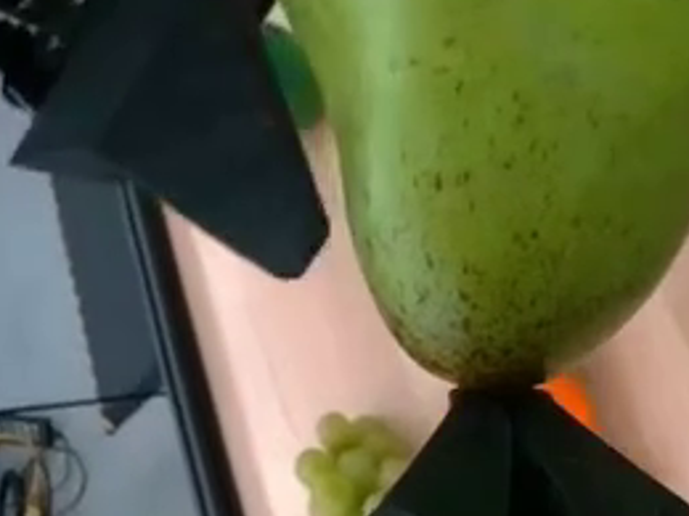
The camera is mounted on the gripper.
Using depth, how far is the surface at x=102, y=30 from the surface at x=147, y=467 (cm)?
219.5 centimetres
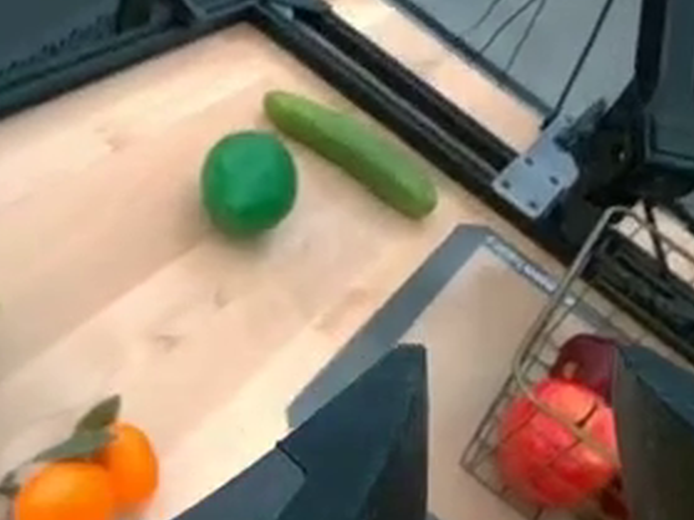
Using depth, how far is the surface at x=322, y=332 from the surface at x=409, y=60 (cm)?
36.9 centimetres
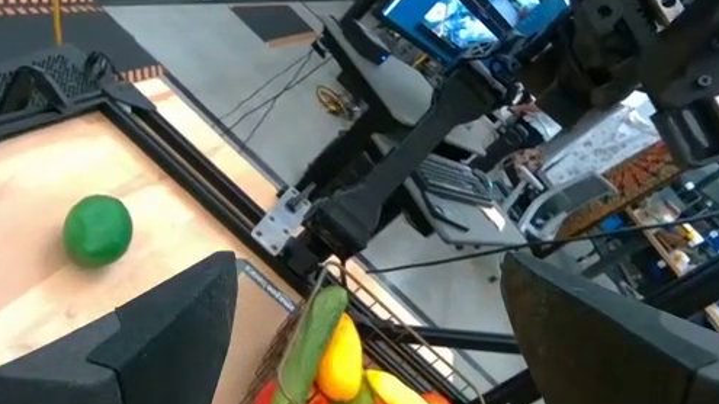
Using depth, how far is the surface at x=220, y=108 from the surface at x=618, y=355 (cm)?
271.6 centimetres
